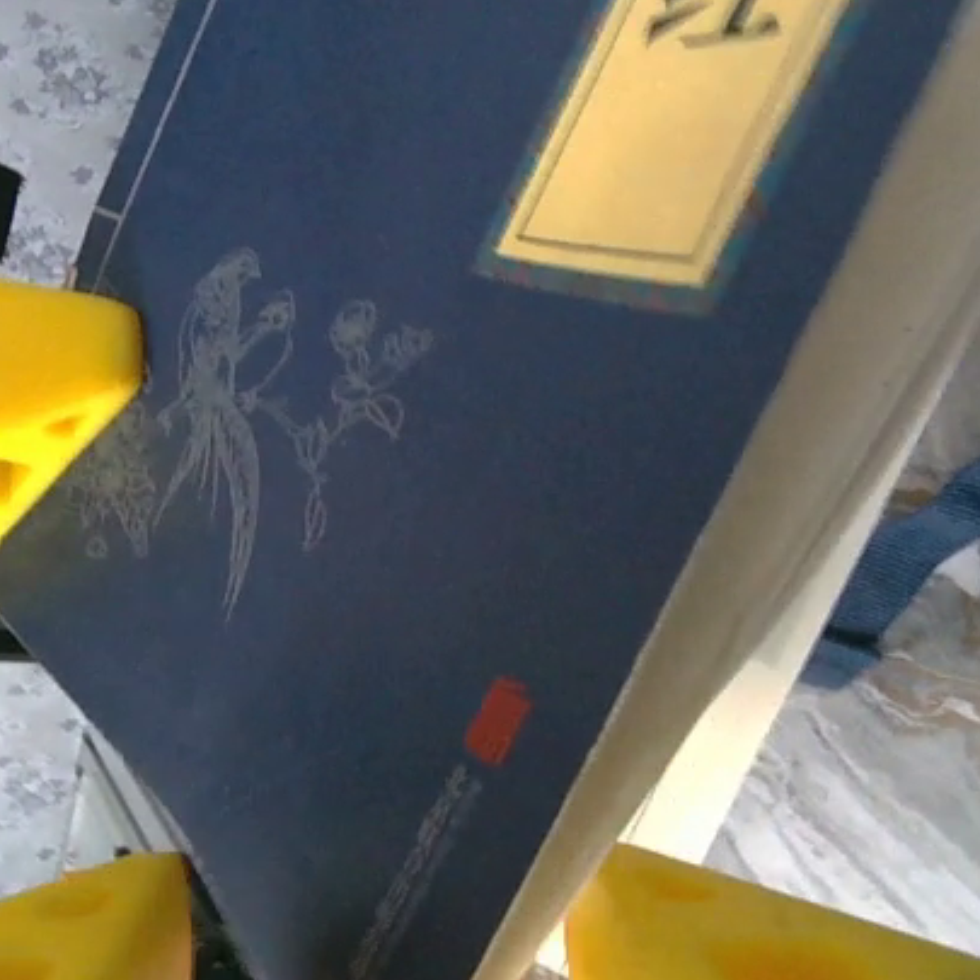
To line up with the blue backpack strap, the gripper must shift right.
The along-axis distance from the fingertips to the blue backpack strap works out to thirteen centimetres.
